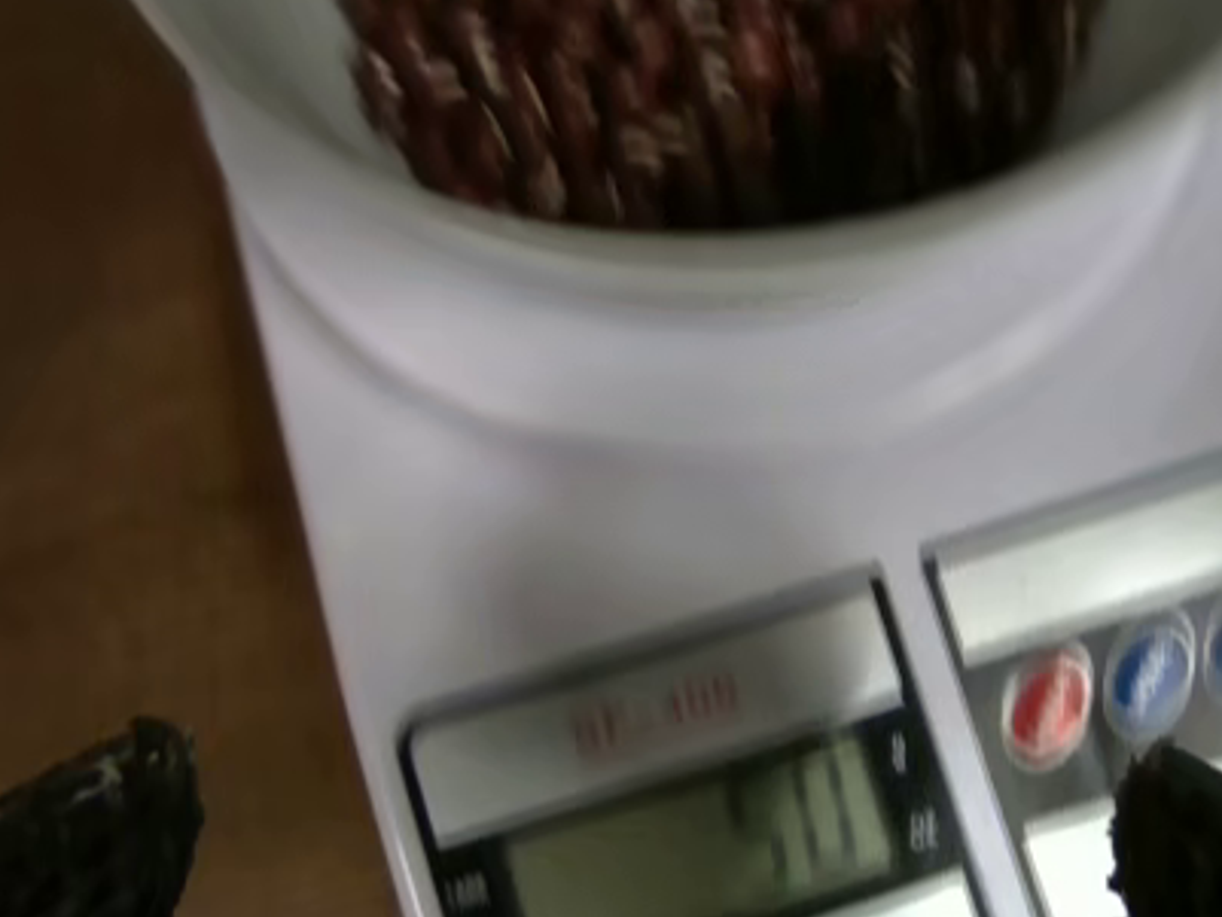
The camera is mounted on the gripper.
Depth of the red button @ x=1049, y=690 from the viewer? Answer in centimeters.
13.2 centimeters
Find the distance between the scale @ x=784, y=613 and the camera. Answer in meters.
0.133 meters
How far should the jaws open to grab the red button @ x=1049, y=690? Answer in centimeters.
1.2 centimeters
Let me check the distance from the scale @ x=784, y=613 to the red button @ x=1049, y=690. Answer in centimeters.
3.7 centimeters
